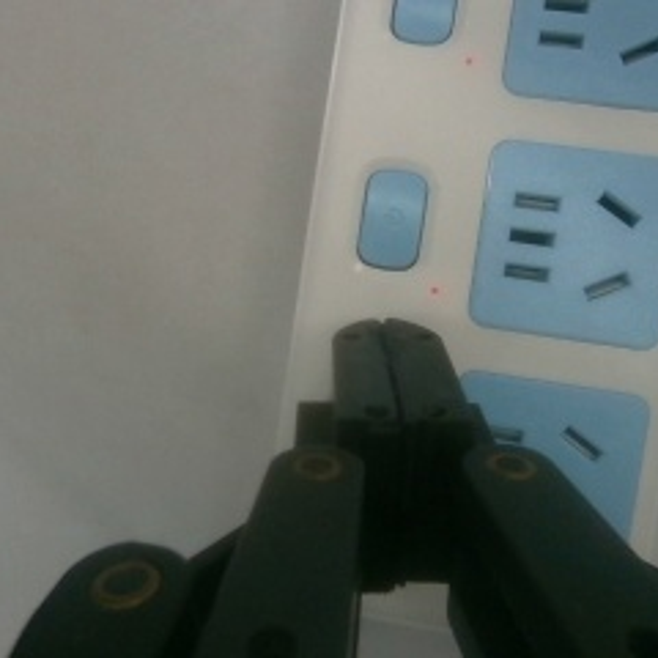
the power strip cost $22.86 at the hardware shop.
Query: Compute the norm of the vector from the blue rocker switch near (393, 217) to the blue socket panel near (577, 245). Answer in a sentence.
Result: The blue socket panel near (577, 245) lies at a distance from the blue rocker switch near (393, 217) of about 3.3 cm.
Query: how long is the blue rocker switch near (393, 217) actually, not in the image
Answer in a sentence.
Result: Lengthwise, the blue rocker switch near (393, 217) comes in at around 1.8 cm.
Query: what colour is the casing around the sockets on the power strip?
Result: white or off-white
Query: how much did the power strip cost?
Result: it cost $22.86.
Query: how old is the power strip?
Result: i can't tell how old the power strip is from a photo.
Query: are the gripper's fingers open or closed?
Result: the gripper's fingers are closed, with their tips together.
